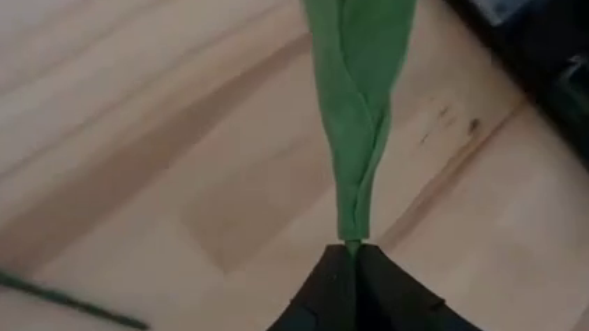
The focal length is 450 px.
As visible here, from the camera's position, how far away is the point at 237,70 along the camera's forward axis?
293 millimetres

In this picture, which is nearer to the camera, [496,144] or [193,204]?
[193,204]

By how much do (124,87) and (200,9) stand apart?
0.074 m

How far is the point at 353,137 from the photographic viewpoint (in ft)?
0.354

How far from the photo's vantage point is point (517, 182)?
0.326 metres

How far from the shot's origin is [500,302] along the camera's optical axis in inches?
11.44

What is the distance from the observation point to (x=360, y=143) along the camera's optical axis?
0.353 feet

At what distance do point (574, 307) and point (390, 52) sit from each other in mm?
294

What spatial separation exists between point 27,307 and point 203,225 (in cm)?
9.3

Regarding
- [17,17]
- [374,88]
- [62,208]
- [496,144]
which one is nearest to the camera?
[374,88]

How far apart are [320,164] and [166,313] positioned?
126 millimetres

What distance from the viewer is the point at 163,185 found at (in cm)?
25.7

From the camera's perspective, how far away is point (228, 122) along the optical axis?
0.919 ft

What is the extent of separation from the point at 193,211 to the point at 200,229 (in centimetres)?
1.1

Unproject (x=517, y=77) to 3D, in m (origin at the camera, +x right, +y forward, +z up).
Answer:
(0.179, 0.358, 0.071)

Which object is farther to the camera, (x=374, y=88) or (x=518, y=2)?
(x=518, y=2)

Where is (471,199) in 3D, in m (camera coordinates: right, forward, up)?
(0.124, 0.310, -0.024)

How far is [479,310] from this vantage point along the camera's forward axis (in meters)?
0.285

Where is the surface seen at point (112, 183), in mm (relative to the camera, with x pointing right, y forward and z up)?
(-99, 250, -10)

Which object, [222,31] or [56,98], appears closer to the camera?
[56,98]

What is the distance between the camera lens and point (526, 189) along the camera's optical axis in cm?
32.6

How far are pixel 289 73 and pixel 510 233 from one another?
190mm

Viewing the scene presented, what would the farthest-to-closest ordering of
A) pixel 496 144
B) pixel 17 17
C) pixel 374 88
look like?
pixel 496 144 → pixel 17 17 → pixel 374 88
